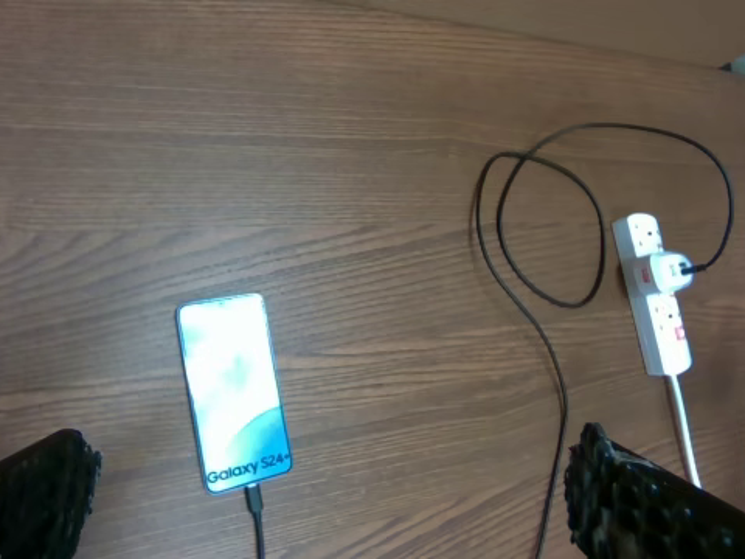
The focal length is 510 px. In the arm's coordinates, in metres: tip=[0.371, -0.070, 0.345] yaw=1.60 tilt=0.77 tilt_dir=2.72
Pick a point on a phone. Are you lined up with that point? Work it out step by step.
Phone: at (228, 356)
Where the gripper would land, going straight down: (163, 407)
Error right in the picture ≈ 0.049 m
Error up in the picture ≈ 0.044 m
Picture right, in the arm's axes = (cos(yaw), sin(yaw)) = (cos(1.60), sin(1.60)) = (-0.029, 1.000)
Picture up, in the arm's axes = (-sin(yaw), cos(yaw)) = (-1.000, -0.029)
Move = error right * picture right + error up * picture up = 0.049 * (-0.029, 1.000) + 0.044 * (-1.000, -0.029) = (-0.045, 0.048) m
Target = tip + move = (0.371, -0.070) + (-0.045, 0.048) = (0.326, -0.022) m
Distance to move = sqrt((-0.045)^2 + 0.048^2) = 0.066 m
Lined up (within 0.02 m)? 0.066 >= 0.02, so no
